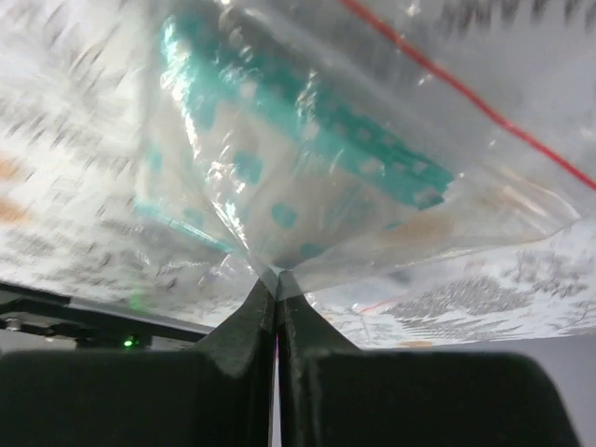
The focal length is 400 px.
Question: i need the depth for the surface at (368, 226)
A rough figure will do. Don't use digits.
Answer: six inches

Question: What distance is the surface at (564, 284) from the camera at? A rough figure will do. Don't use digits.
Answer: nine inches

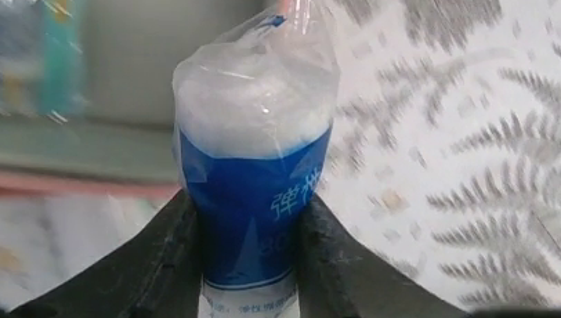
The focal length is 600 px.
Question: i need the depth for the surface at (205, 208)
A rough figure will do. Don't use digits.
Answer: five inches

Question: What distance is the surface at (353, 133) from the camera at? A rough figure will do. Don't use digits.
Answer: twelve inches

